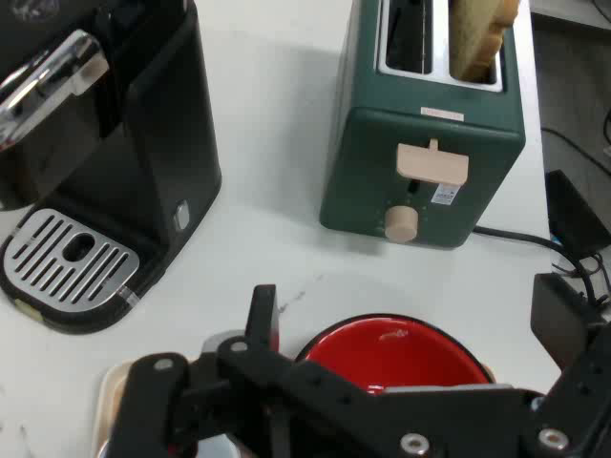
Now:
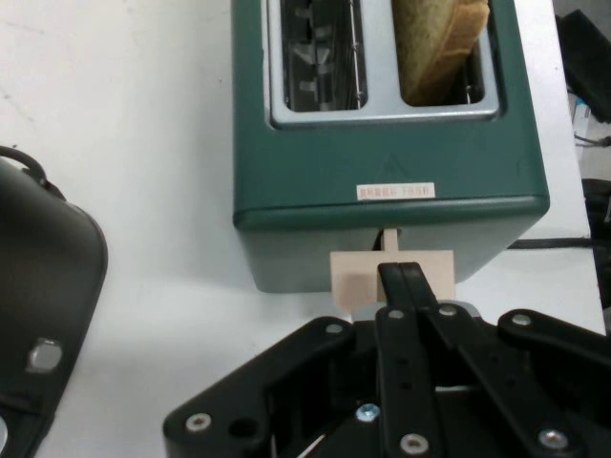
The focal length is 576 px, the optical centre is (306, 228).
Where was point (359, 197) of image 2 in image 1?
[421, 113]
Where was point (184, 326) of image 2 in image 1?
[263, 238]
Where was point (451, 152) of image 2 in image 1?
[474, 103]
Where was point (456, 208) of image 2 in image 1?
[474, 130]
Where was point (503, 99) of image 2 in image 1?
[505, 86]
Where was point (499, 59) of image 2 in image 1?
[505, 69]
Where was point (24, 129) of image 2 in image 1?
hidden
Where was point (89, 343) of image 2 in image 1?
[196, 234]
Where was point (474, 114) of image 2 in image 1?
[489, 89]
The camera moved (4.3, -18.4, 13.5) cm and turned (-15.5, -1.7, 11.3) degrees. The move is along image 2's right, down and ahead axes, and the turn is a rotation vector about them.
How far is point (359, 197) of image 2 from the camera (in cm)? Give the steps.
In image 1: (421, 113)
Lens distortion: small
With the camera's turn undone = (421, 113) rotated by (15.5, 1.7, -11.3) degrees = (408, -89)
Disparity in y = -89 - 197 = -286 px
Pixels from centre = -89 - 228 = -317 px
Depth = (focal length * move down - pixels from centre * move ahead) / disparity = (576 * (-18.4) - (-317) * 13.5) / (-286) = (-10598.4 - (-4279.5)) / (-286) = -6318.9 / (-286) = 22.1 cm
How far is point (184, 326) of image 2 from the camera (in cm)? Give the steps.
In image 1: (263, 238)
Lens distortion: small
With the camera's turn undone = (263, 238) rotated by (15.5, 1.7, -11.3) degrees = (266, 87)
Disparity in y = 87 - 326 = -239 px
Pixels from centre = 87 - 228 = -141 px
Depth = (focal length * move down - pixels from centre * move ahead) / disparity = (576 * (-18.4) - (-141) * 13.5) / (-239) = (-10598.4 - (-1903.5)) / (-239) = -8694.9 / (-239) = 36.4 cm
